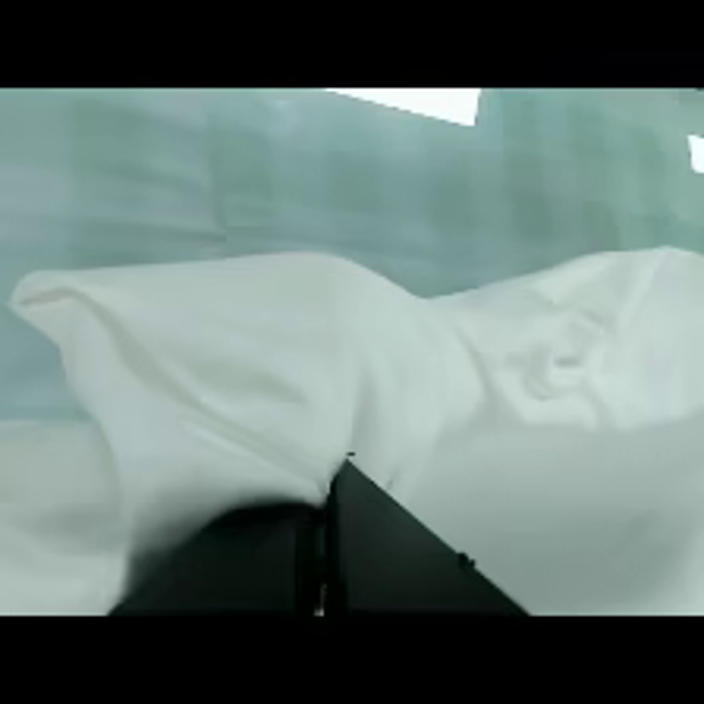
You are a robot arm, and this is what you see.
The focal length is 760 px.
The surface at [177, 152] lies at roughly 16.1 inches from the camera.
Of the surface at [598, 155] and the surface at [183, 224], the shallower in depth is the surface at [183, 224].
From the surface at [598, 155] to the surface at [183, 224] it is 15.1 inches.
The range from the camera to the surface at [513, 149] is 21.8 inches.
